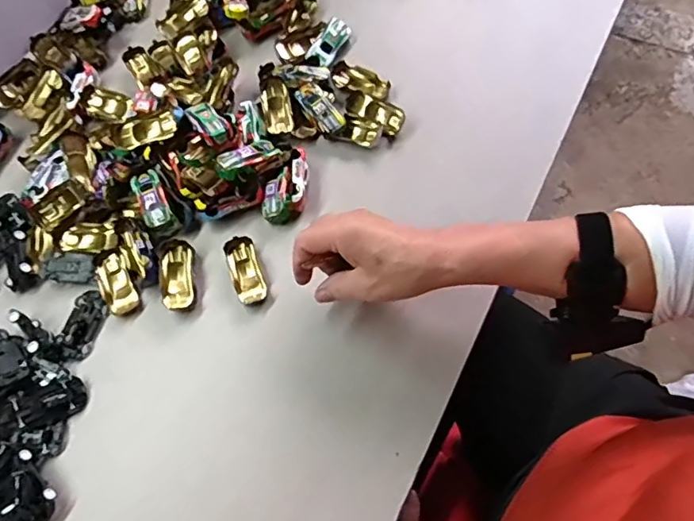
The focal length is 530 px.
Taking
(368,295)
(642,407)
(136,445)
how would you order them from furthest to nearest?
1. (642,407)
2. (136,445)
3. (368,295)

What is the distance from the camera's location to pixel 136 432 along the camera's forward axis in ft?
1.465

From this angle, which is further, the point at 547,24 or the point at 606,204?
the point at 606,204

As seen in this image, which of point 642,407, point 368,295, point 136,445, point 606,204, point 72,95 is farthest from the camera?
point 606,204

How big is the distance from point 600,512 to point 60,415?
41.6cm

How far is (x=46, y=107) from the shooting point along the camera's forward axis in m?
0.576

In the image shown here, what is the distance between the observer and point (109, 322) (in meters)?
0.484

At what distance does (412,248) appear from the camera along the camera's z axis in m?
0.377

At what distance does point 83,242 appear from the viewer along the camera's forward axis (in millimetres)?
518

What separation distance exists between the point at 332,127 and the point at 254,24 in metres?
0.166

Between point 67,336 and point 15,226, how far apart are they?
0.136 metres

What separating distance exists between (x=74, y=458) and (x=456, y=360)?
0.334m

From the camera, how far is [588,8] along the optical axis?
58.1 cm

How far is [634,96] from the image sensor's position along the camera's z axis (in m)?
1.376

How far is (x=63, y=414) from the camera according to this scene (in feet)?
1.463

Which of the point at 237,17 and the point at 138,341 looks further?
the point at 237,17

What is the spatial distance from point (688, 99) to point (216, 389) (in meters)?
1.429

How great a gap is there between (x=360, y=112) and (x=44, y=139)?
1.100 ft

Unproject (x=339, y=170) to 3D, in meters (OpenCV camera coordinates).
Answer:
(-0.008, -0.089, 0.522)

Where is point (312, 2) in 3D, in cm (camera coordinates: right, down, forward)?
(-3.9, -29.3, 60.2)

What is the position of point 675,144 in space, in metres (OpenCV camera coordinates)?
(0.818, -0.289, 1.315)

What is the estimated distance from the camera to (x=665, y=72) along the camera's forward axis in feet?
4.541

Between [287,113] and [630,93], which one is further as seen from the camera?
[630,93]
